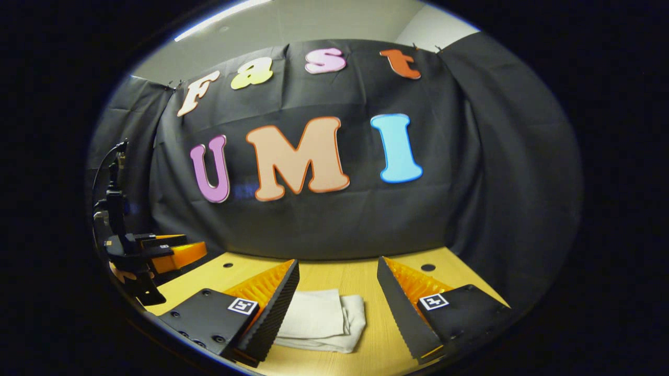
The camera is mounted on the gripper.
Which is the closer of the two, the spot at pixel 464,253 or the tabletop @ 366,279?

the tabletop @ 366,279

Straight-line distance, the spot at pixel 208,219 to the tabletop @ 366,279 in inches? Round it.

30 inches

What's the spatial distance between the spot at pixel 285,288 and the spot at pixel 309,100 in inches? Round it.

27 inches

